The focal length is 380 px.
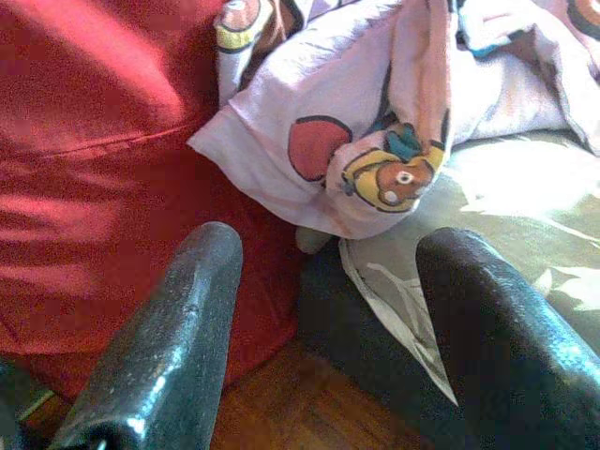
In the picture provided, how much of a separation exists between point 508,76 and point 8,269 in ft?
1.435

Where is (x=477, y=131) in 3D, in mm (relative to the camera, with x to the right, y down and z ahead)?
(151, -78, 322)

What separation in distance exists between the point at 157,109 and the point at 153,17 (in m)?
0.064

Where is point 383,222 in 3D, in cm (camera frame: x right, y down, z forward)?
(7.1, 0.0, 32.3)

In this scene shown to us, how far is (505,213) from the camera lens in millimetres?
297

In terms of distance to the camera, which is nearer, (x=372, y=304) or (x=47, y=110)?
(x=47, y=110)

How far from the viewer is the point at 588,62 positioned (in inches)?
12.91

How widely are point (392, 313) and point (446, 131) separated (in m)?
0.206

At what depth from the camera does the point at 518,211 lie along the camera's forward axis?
296 millimetres

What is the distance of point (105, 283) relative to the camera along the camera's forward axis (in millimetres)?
358

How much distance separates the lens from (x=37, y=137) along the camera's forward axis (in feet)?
0.789

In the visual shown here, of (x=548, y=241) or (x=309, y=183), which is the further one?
(x=309, y=183)

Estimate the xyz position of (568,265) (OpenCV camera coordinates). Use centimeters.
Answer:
(20.0, 3.2, 27.9)

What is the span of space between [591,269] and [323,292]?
0.274 metres

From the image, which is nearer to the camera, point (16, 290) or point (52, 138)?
point (52, 138)

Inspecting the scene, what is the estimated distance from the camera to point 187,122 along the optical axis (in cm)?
31.4

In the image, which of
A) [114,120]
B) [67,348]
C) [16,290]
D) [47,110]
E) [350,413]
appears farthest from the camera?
[350,413]

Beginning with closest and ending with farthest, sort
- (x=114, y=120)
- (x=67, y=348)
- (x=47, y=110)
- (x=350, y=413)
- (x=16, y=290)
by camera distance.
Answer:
(x=47, y=110)
(x=114, y=120)
(x=16, y=290)
(x=67, y=348)
(x=350, y=413)

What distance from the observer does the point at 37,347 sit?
36.0 centimetres

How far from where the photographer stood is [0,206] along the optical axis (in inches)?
10.20

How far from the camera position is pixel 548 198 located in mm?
298

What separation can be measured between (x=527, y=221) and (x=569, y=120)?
0.352 feet
